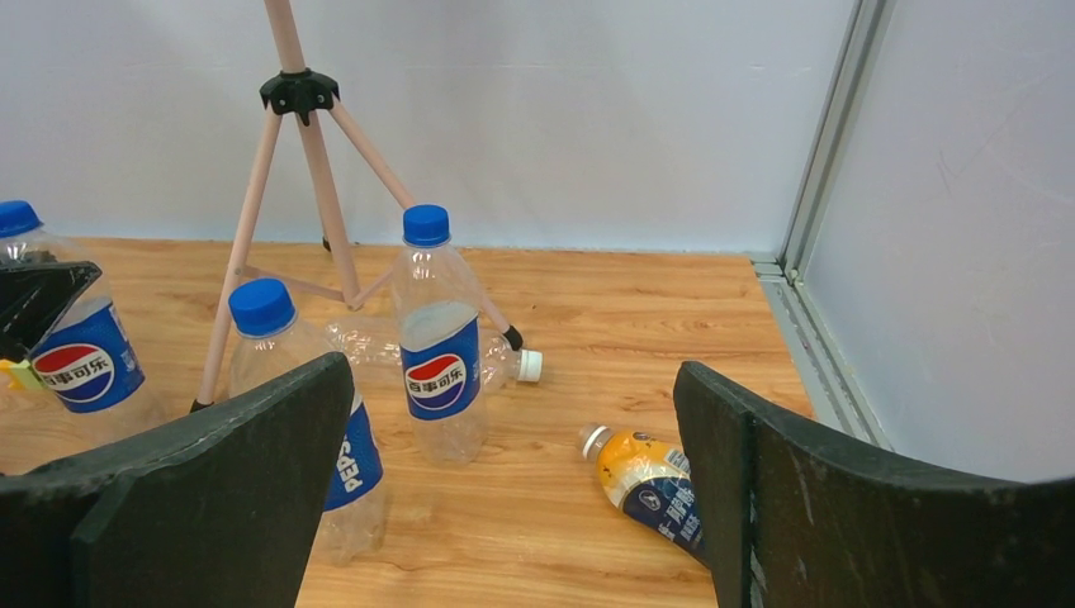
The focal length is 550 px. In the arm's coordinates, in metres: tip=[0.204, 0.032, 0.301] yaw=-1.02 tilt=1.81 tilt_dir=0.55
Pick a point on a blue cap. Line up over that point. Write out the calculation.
Blue cap: at (259, 300)
Going straight down, the gripper lands: below the image
Error right in the image ≈ -0.138 m
Error up in the image ≈ 0.118 m
Image right, in the arm's axes = (cos(yaw), sin(yaw)) = (cos(-1.02), sin(-1.02)) = (0.523, -0.852)
Image up, in the arm's axes = (-sin(yaw), cos(yaw)) = (0.852, 0.523)
Move = error right · image right + error up · image up = -0.138 · (0.523, -0.852) + 0.118 · (0.852, 0.523) = (0.028, 0.179) m
New position = tip + move = (0.204, 0.032) + (0.028, 0.179) = (0.232, 0.211) m
Length of the move = √(0.028² + 0.179²) = 0.181 m
Lined up already (within 0.02 m)? 0.181 ≥ 0.02, so no
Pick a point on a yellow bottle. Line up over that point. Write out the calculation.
Yellow bottle: at (643, 468)
Going straight down, the gripper lands: below the image
Error right in the image ≈ 0.083 m
Error up in the image ≈ 0.139 m
Image right, in the arm's axes = (cos(yaw), sin(yaw)) = (cos(-1.02), sin(-1.02)) = (0.523, -0.852)
Image up, in the arm's axes = (-sin(yaw), cos(yaw)) = (0.852, 0.523)
Move = error right · image right + error up · image up = 0.083 · (0.523, -0.852) + 0.139 · (0.852, 0.523) = (0.162, 0.002) m
New position = tip + move = (0.204, 0.032) + (0.162, 0.002) = (0.366, 0.034) m
Length of the move = √(0.162² + 0.002²) = 0.162 m
Lined up already (within 0.02 m)? 0.162 ≥ 0.02, so no
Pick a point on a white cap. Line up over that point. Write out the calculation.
White cap: at (531, 357)
Going straight down, the gripper lands: below the image
Error right in the image ≈ 0.000 m
Error up in the image ≈ 0.286 m
Image right, in the arm's axes = (cos(yaw), sin(yaw)) = (cos(-1.02), sin(-1.02)) = (0.523, -0.852)
Image up, in the arm's axes = (-sin(yaw), cos(yaw)) = (0.852, 0.523)
Move = error right · image right + error up · image up = 0.000 · (0.523, -0.852) + 0.286 · (0.852, 0.523) = (0.244, 0.150) m
New position = tip + move = (0.204, 0.032) + (0.244, 0.150) = (0.448, 0.182) m
Length of the move = √(0.244² + 0.150²) = 0.286 m
Lined up already (within 0.02 m)? 0.286 ≥ 0.02, so no
